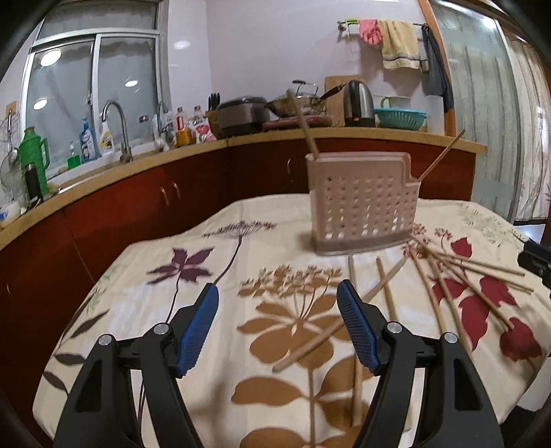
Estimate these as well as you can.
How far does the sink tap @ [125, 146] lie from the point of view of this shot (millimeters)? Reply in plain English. Roughly 846 mm.
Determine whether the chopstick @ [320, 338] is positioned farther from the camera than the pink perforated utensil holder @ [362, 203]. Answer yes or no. no
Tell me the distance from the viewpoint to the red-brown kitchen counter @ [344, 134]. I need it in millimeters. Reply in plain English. Maybe 685 mm.
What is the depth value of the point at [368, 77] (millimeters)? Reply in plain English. Depth: 925 mm.
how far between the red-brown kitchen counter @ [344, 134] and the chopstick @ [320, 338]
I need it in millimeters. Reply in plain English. Just about 706 mm.
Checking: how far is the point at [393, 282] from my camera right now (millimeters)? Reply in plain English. 243 mm or so.
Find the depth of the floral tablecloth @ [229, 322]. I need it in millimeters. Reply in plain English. It's about 220 mm away.
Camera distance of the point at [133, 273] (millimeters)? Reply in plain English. It's 320 mm away.
